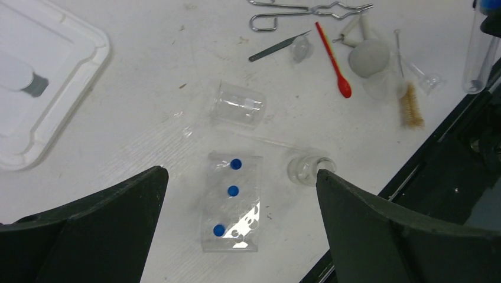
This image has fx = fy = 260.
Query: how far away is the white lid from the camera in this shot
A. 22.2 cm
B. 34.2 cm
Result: B
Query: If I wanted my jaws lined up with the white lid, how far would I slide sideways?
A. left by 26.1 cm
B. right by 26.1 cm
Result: A
